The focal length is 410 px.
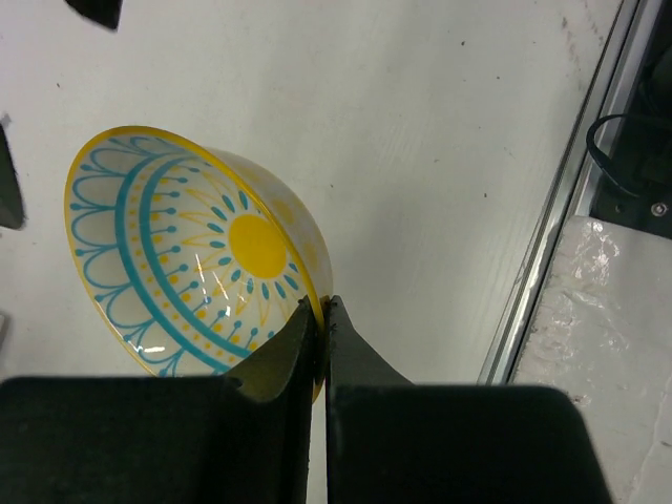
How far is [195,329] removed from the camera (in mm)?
189

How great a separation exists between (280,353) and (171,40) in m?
0.408

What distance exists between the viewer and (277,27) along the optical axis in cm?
36.5

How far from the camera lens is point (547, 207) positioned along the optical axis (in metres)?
0.299

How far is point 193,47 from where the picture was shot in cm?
38.6

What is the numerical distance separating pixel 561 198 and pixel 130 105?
39.7 cm

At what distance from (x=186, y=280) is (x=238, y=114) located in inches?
8.88

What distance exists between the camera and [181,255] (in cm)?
19.0

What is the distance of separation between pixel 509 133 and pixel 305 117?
167 mm

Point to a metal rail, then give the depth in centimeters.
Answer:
(546, 242), 29.8 centimeters

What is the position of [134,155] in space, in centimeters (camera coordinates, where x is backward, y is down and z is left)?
(-14.4, -3.5, 7.4)

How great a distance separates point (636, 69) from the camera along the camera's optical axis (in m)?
0.285

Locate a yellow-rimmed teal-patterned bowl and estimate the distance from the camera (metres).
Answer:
[201, 253], 0.190 metres

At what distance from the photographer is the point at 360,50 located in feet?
1.128

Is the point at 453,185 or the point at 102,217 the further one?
the point at 453,185

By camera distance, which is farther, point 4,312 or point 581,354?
point 4,312

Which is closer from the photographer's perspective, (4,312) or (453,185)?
(453,185)

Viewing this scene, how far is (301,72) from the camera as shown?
35.6cm

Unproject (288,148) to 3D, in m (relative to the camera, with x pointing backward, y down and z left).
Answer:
(-0.355, -0.092, 0.047)
